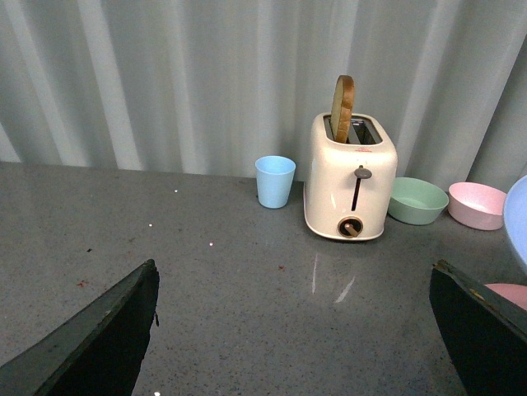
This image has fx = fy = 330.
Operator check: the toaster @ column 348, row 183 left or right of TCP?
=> right
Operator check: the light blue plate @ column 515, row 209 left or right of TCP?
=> right
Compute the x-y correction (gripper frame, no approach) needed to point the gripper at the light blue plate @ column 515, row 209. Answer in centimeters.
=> 24.0 right and 9.7 down
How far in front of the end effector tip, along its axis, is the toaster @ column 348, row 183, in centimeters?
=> 36.8
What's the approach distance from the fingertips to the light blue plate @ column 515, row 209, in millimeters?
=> 197
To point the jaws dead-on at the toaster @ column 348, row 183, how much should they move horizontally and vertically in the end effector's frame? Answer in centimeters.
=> 12.1 right and 15.4 down
